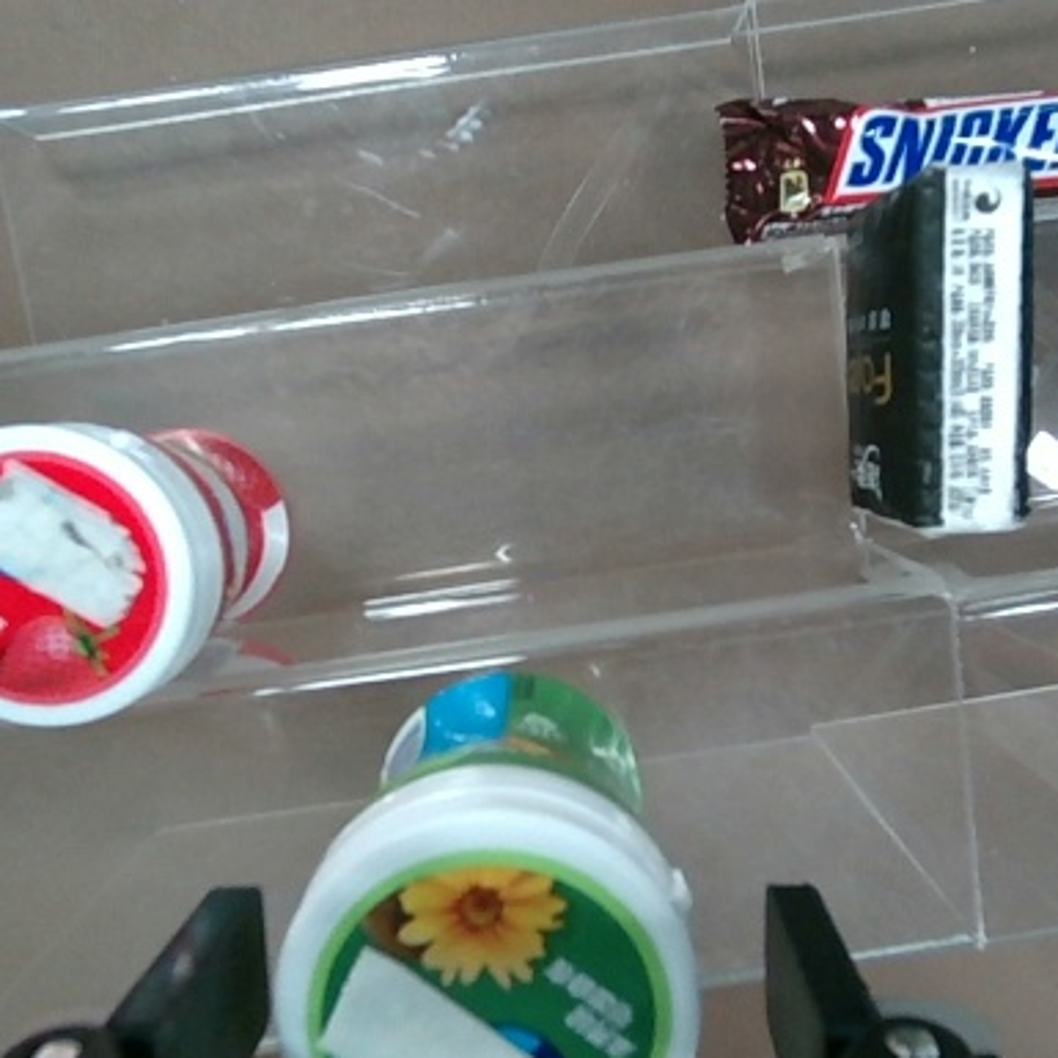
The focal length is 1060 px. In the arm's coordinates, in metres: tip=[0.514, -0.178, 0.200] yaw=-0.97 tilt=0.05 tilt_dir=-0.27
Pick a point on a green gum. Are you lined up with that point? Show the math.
Green gum: pixel (490, 974)
Going straight down, the gripper lands at: (518, 914)
Offset right in the image ~ -0.003 m
Offset up in the image ~ 0.003 m
Image right, in the arm's axes = (cos(yaw), sin(yaw)) = (cos(-0.97), sin(-0.97)) = (0.565, -0.825)
Image up, in the arm's axes = (-sin(yaw), cos(yaw)) = (0.825, 0.565)
Move = offset right * image right + offset up * image up = -0.003 * (0.565, -0.825) + 0.003 * (0.825, 0.565) = (0.001, 0.004) m
Target = tip + move = (0.514, -0.178) + (0.001, 0.004) = (0.515, -0.174) m
Distance to move = sqrt(0.001**2 + 0.004**2) = 0.004 m
Lined up (within 0.02 m)? 0.004 < 0.02, so yes
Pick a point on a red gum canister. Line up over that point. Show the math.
Red gum canister: pixel (67, 564)
Going straight down, the gripper lands at: (518, 914)
Offset right in the image ~ -0.079 m
Offset up in the image ~ 0.049 m
Image right, in the arm's axes = (cos(yaw), sin(yaw)) = (cos(-0.97), sin(-0.97)) = (0.565, -0.825)
Image up, in the arm's axes = (-sin(yaw), cos(yaw)) = (0.825, 0.565)
Move = offset right * image right + offset up * image up = -0.079 * (0.565, -0.825) + 0.049 * (0.825, 0.565) = (-0.004, 0.093) m
Target = tip + move = (0.514, -0.178) + (-0.004, 0.093) = (0.510, -0.085) m
Distance to move = sqrt((-0.004)**2 + 0.093**2) = 0.093 m
Lined up before moving (within 0.02 m)? 0.093 >= 0.02, so no
